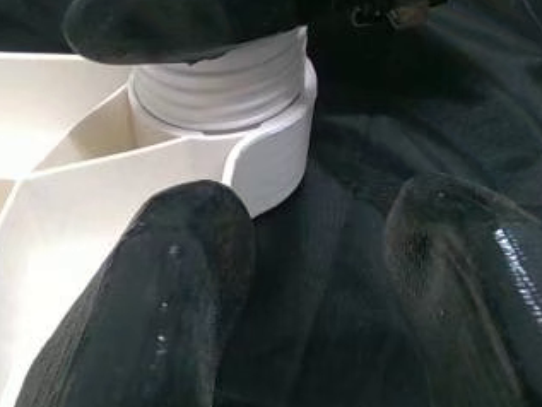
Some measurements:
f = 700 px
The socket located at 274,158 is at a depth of 199mm.
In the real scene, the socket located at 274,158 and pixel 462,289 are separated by 131mm, point to point.
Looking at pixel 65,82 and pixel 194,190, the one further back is pixel 65,82.
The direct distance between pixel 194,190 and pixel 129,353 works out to 36mm.
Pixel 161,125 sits 195mm from the camera.
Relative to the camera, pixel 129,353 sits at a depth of 62mm.
